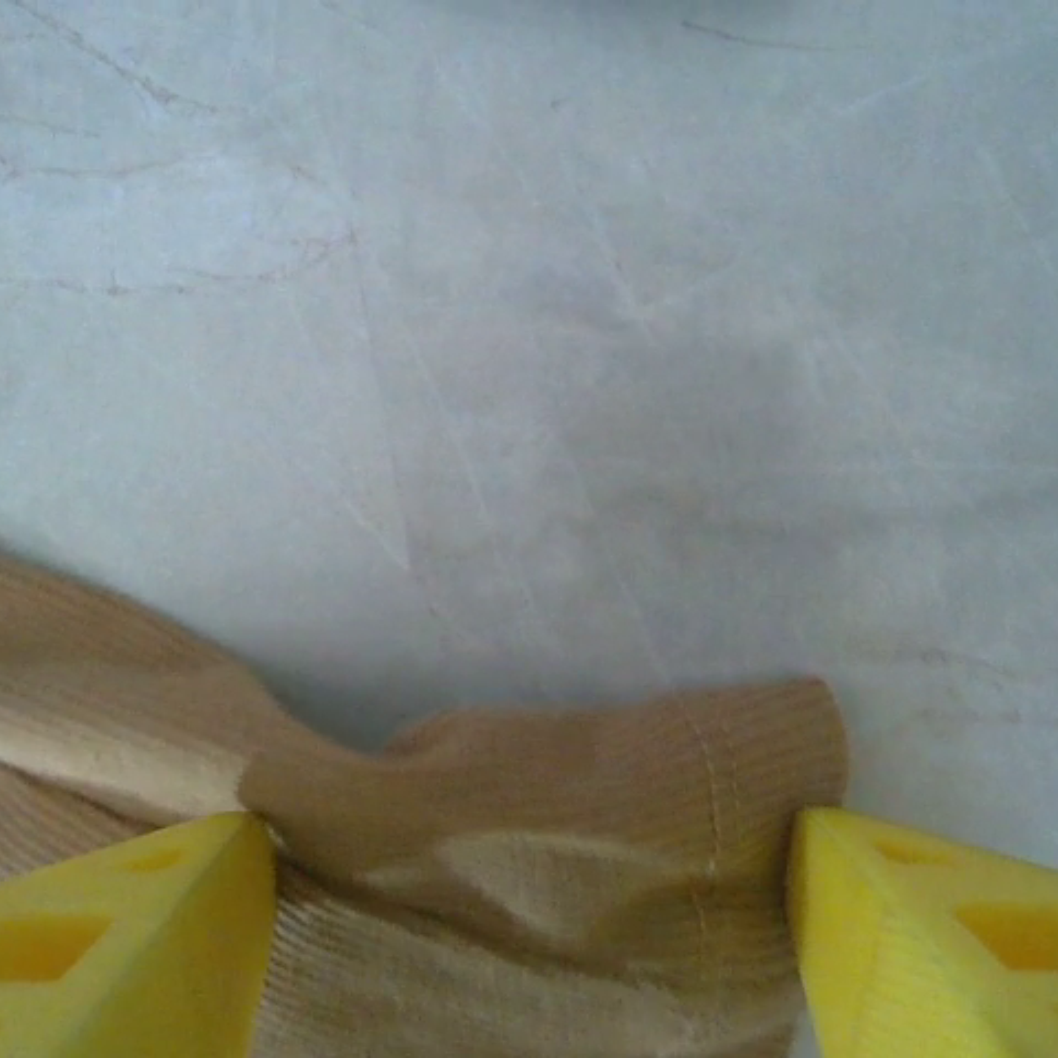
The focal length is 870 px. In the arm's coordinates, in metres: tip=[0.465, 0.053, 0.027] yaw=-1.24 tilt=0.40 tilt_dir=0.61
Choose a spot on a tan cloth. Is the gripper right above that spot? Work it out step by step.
Tan cloth: pixel (569, 772)
Spot straight below the gripper: (529, 853)
Gap right in the picture: about 0.004 m
Gap up in the picture: about 0.008 m
Picture right, in the arm's axes = (cos(yaw), sin(yaw)) = (cos(-1.24), sin(-1.24)) = (0.325, -0.946)
Picture up, in the arm's axes = (-sin(yaw), cos(yaw)) = (0.946, 0.325)
Move = gap right * picture right + gap up * picture up = 0.004 * (0.325, -0.946) + 0.008 * (0.946, 0.325) = (0.009, -0.001) m
New position = tip + move = (0.465, 0.053) + (0.009, -0.001) = (0.474, 0.052) m
Length of the move = sqrt(0.009^2 + (-0.001)^2) = 0.009 m
Lined up (within 0.02 m)? 0.009 < 0.02, so yes
